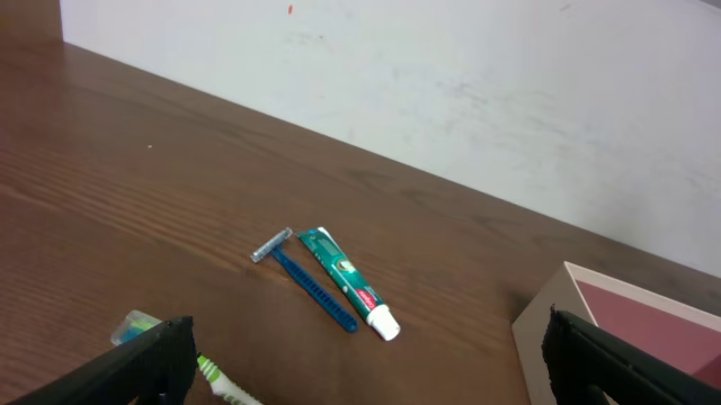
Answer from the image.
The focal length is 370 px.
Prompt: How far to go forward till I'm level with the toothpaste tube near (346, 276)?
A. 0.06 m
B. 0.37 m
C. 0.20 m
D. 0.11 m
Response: C

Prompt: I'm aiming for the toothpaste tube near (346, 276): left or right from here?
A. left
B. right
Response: A

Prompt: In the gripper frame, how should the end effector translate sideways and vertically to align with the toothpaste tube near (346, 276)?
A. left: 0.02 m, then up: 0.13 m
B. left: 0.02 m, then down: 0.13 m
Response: B

